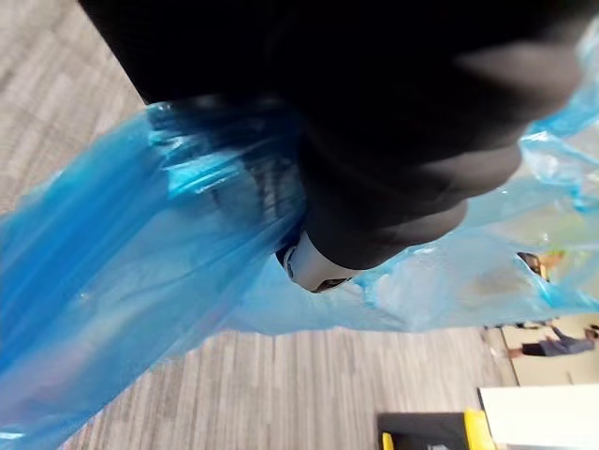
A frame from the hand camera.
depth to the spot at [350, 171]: 3 inches.
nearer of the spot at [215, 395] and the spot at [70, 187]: The spot at [70, 187].
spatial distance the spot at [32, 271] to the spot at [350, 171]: 4 inches.
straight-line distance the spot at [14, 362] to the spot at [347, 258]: 5 inches.
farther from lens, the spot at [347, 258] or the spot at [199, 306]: The spot at [199, 306].
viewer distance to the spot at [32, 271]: 4 inches.
